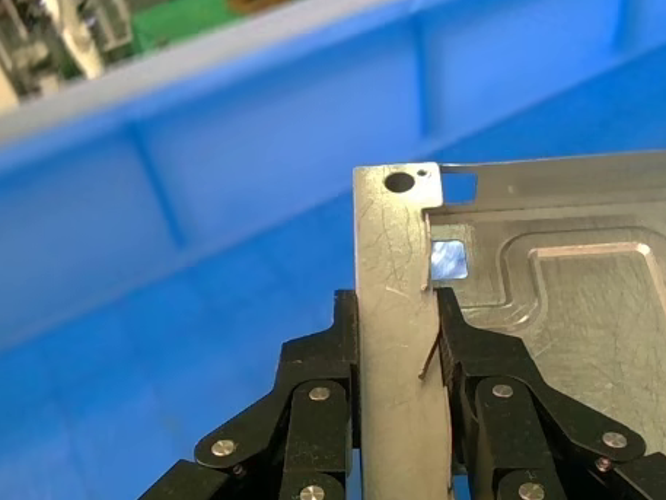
1. Which one is closer up, the spot at pixel (118,449) or the spot at pixel (82,336)?
the spot at pixel (118,449)
2. Please give distance of the spot at pixel (258,225) from the blue tray at (22,261). Use centimeters. Round it. Don't use digits.
eleven centimetres
3. At what distance from the camera does the blue tray at (22,261) appear in centimeters? Round it. Don't use digits.
twenty-eight centimetres
4. Quick one: depth of the spot at pixel (233,150) in centimeters? Round it. Don't use digits.
thirty centimetres
5. The spot at pixel (57,178) — depth in centimeters? Round it. Don't use digits.
twenty-seven centimetres
6. I need the actual distance from the spot at pixel (57,178) to the spot at pixel (111,417), not the on-screen one. Use centimeters. Round it. Don't use digits.
ten centimetres
7. What's the distance between the spot at pixel (118,449) and the spot at pixel (233,150) in centimeters? Round it. Don't use digits.
fourteen centimetres
